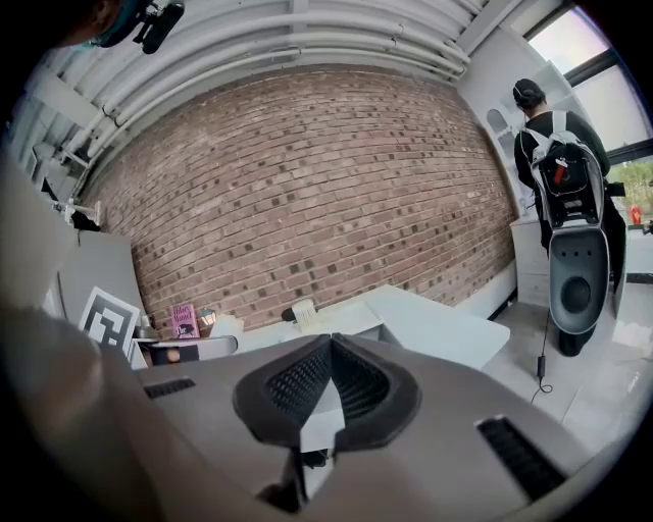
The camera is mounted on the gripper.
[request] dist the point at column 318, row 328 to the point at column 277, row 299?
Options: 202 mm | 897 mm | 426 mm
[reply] 426 mm
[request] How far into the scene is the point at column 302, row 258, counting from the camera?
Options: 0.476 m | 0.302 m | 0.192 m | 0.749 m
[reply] 0.749 m
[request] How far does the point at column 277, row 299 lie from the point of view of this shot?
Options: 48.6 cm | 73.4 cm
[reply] 73.4 cm
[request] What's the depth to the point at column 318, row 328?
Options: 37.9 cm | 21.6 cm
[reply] 37.9 cm
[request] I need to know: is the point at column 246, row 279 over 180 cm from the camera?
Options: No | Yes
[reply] No
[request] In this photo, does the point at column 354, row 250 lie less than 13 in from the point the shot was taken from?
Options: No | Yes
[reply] No
